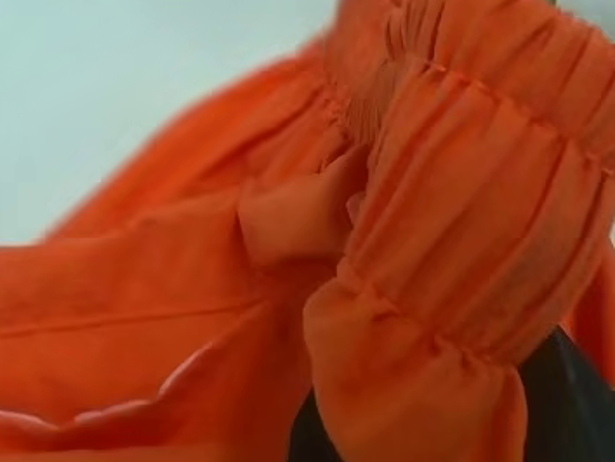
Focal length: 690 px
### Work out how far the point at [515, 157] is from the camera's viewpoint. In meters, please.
Somewhere near 0.059m.

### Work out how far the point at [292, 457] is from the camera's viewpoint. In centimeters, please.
Its depth is about 6.3cm.

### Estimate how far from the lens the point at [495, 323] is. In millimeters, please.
I'd say 61mm.

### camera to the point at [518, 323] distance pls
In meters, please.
Roughly 0.061m from the viewpoint.

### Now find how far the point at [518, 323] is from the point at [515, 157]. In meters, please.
That's roughly 0.015m.

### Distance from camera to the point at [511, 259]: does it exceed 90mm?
No.

